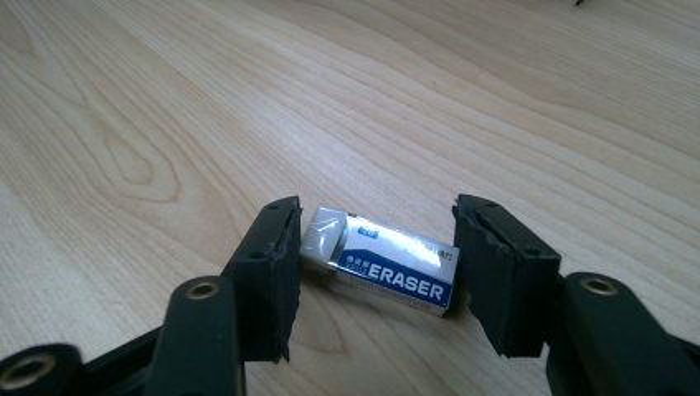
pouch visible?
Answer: no
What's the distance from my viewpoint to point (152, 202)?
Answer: around 12.4 centimeters
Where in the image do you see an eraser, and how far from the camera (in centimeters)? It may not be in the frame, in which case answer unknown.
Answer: (380, 269), 8.2 centimeters
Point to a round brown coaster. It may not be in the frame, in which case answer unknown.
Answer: unknown
